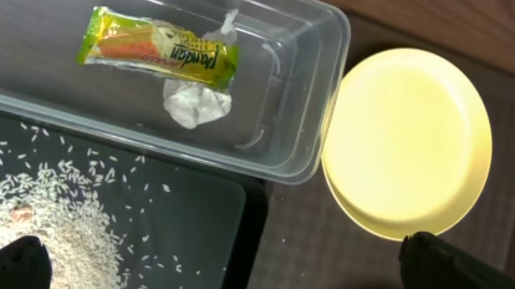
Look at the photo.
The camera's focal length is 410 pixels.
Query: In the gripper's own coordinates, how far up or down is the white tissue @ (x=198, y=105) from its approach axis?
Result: Down by 7.3 cm
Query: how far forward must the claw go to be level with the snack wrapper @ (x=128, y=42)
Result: 26.0 cm
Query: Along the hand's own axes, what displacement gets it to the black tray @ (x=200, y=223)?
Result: Left by 1.9 cm, down by 18.5 cm, forward by 22.1 cm
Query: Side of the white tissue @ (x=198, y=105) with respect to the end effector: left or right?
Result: Left
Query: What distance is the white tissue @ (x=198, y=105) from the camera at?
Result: 34.3 cm
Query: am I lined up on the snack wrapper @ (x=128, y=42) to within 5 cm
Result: Nope
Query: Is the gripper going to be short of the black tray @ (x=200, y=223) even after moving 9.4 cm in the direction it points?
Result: Yep
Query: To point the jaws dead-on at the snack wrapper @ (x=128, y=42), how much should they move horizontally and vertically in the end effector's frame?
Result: Left by 7.8 cm, down by 2.4 cm
